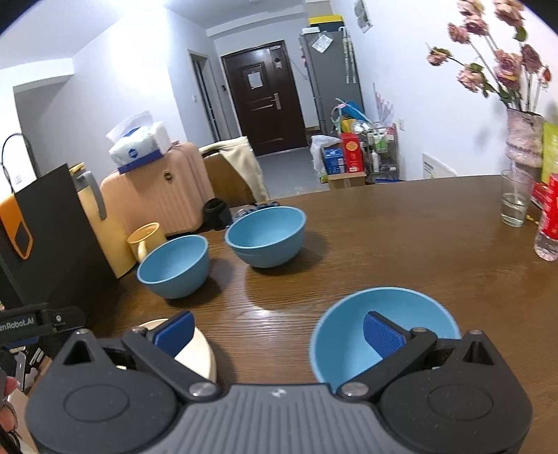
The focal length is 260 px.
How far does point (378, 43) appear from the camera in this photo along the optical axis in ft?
4.917

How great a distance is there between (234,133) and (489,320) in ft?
16.074

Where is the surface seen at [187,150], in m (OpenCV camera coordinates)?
(-0.253, -0.275, 0.637)

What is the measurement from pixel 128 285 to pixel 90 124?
323.2 centimetres

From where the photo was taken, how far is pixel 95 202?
0.510 meters

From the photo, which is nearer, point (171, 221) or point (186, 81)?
point (171, 221)

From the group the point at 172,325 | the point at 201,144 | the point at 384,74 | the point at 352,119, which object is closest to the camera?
the point at 172,325

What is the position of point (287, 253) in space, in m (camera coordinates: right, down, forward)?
(0.013, 0.004, 0.453)

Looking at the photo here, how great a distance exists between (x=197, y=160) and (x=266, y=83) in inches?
178.29

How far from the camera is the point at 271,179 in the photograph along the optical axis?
11.784 feet

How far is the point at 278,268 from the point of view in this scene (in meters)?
0.490

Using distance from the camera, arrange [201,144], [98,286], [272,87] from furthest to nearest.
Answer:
[272,87]
[201,144]
[98,286]

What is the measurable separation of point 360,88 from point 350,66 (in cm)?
31.2

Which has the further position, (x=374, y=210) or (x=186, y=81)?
(x=186, y=81)

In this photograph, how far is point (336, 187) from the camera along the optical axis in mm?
2056

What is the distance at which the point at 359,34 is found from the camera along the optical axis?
1.851 m

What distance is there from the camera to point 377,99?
6.784ft

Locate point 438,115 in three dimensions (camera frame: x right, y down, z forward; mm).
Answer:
(855, -735, 1065)

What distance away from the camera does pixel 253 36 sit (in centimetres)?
356.9

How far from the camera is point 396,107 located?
167.1 centimetres

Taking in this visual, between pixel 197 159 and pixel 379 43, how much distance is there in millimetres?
1926

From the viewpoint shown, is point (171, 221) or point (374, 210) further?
point (171, 221)

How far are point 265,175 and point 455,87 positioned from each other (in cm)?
325.9
